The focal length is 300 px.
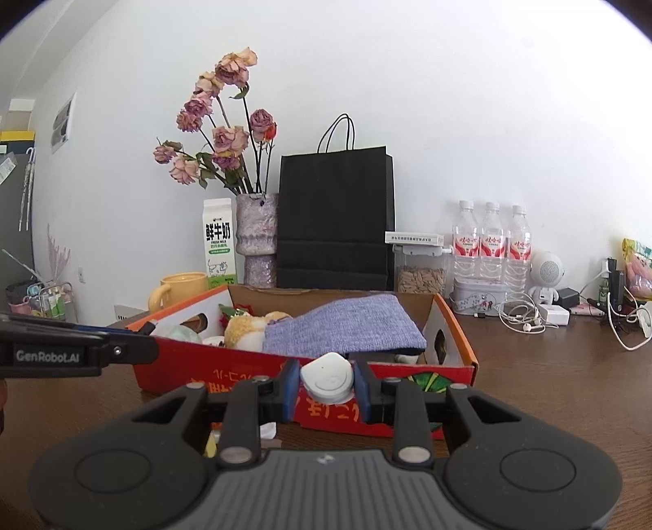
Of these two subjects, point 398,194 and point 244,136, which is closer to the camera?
point 244,136

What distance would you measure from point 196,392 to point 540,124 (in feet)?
2.682

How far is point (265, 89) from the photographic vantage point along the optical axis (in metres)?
0.716

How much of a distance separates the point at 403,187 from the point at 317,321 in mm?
508

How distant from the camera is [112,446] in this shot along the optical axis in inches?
1.89

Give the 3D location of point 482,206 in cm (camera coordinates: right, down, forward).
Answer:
(34.9, -19.8, 59.8)

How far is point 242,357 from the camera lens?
0.230 m

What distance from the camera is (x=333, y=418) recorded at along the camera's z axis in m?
0.229

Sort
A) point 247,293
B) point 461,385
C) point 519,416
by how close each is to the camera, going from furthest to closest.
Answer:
point 247,293, point 461,385, point 519,416

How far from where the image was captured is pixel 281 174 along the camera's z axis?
65.1 centimetres

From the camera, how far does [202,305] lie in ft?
1.318

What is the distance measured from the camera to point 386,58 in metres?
0.590

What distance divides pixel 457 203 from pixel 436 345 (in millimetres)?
433

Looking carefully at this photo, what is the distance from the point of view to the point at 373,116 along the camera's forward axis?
0.644 m

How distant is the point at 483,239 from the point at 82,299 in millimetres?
1898

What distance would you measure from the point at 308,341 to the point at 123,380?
242mm

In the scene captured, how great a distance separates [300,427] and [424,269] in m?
0.436

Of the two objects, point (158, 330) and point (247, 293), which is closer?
point (158, 330)

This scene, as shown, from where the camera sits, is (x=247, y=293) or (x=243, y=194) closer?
(x=247, y=293)

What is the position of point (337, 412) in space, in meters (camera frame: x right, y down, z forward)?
(0.008, 0.093, 0.226)

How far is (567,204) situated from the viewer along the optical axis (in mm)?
526

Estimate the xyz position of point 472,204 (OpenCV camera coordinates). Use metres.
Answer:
(0.321, -0.198, 0.594)

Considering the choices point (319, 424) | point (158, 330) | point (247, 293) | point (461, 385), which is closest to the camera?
point (461, 385)
